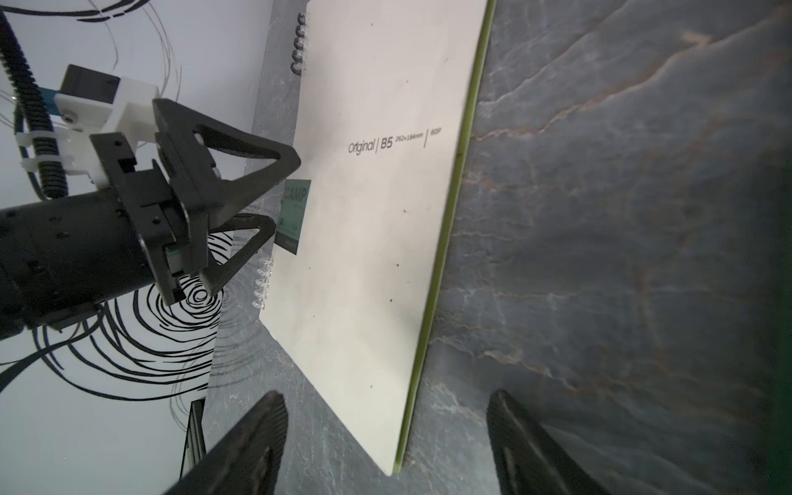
Question: So, is the green cover at (466, 129) currently left of my fingers?
Answer: no

Question: To place the cream notebook at (367, 207) at the green cover at (466, 129), would a person move it down or up in the picture?
Answer: up

Question: In the picture, do the jaws of the gripper sit to the left or to the right of the cream notebook at (367, 207)?
Answer: right

